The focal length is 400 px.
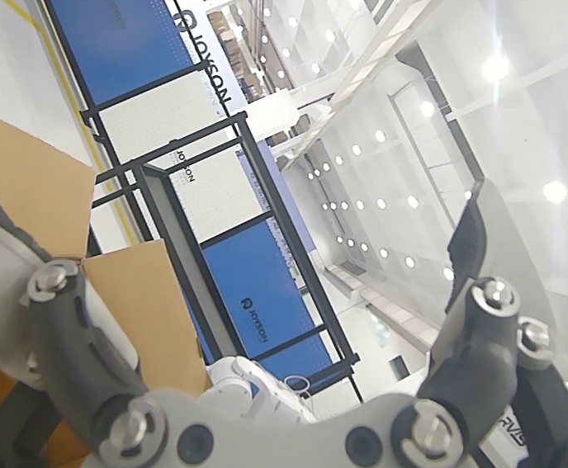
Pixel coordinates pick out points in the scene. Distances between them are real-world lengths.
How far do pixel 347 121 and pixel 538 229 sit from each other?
312.2cm

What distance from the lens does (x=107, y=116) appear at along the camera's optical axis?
10.450ft

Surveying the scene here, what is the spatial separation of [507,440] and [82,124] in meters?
3.370

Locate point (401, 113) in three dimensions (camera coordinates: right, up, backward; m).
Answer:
(1.781, 1.801, -5.764)

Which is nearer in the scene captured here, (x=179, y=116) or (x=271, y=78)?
(x=179, y=116)

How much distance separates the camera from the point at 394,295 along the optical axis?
6603mm

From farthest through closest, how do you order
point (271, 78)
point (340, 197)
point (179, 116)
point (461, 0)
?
point (340, 197), point (271, 78), point (461, 0), point (179, 116)

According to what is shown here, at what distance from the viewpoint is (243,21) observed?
5.377 meters

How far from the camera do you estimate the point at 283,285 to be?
3315 mm

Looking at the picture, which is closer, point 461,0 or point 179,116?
point 179,116

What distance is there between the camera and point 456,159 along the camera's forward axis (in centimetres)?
539.8

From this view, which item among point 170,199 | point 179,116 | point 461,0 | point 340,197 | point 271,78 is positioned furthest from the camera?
point 340,197

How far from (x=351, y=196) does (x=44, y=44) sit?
484.0 centimetres

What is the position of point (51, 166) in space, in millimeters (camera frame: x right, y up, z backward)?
(-247, 70, -409)

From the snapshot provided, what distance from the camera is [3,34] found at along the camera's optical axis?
221.8cm

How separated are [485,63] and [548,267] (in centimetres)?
259.6

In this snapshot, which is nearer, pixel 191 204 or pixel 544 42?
pixel 191 204

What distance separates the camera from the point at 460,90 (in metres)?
4.899

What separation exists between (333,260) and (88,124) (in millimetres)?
4438

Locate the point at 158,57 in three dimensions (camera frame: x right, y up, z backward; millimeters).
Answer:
(-1073, 1483, -3144)

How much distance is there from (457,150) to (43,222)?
5717mm

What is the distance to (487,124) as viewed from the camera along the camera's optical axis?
4.856m

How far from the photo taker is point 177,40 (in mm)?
3141
